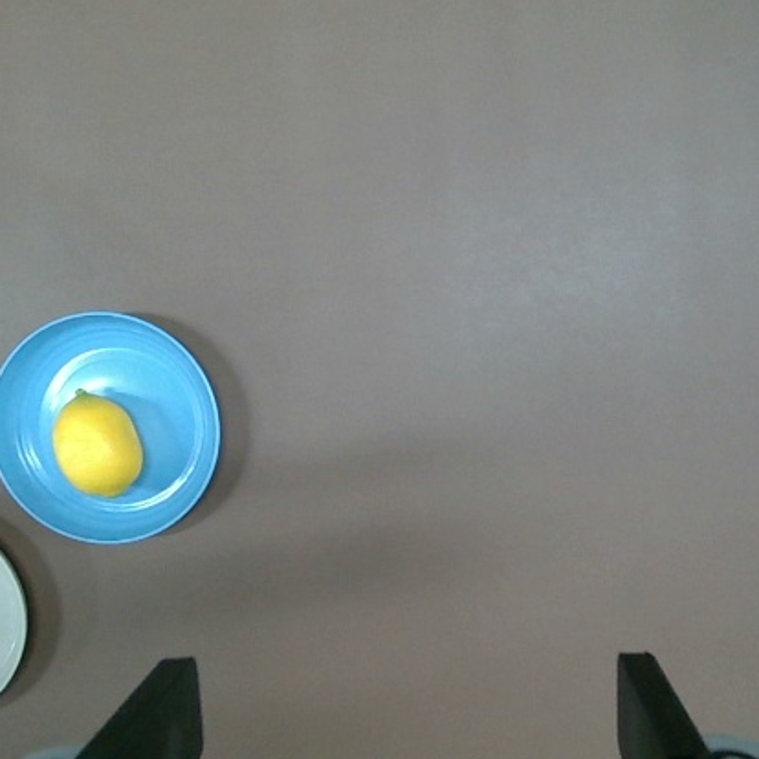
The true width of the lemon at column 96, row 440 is 7.8 centimetres.
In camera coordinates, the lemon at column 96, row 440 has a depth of 56.2 centimetres.
